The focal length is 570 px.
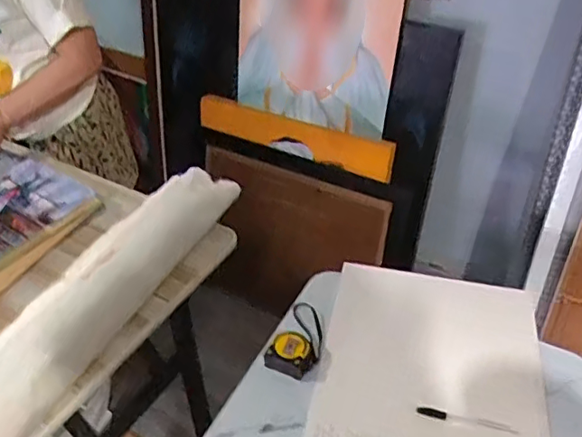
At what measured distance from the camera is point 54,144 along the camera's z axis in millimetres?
1356

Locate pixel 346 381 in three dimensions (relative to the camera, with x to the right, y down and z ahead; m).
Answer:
(0.087, 0.256, 0.888)

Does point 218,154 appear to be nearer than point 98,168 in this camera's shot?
No

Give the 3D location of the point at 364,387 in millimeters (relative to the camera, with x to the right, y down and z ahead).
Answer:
(114, 263, 880)

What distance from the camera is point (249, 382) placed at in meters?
0.891

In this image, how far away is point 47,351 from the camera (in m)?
0.793

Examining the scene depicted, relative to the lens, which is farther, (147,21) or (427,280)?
(147,21)

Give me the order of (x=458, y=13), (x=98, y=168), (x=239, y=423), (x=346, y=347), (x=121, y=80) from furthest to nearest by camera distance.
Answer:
(x=121, y=80) → (x=458, y=13) → (x=98, y=168) → (x=346, y=347) → (x=239, y=423)

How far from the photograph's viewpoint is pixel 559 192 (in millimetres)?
1258

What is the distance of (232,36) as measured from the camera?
1653mm

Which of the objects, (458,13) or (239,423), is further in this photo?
(458,13)

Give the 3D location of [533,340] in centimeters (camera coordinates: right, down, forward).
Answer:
(40.8, 20.6, 95.3)

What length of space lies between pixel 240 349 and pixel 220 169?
57.5cm

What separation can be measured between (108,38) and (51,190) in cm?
104.6

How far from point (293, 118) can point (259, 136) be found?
0.116m

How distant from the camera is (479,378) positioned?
0.885 meters

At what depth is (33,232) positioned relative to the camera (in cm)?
100.2

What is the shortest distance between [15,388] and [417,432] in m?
0.558

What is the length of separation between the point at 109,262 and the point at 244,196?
0.928 m

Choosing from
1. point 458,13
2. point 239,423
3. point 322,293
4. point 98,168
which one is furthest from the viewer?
point 458,13

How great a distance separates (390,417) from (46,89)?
0.996 metres

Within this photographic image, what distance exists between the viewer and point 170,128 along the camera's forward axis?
1.939 m

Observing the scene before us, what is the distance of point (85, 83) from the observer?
1.304 meters
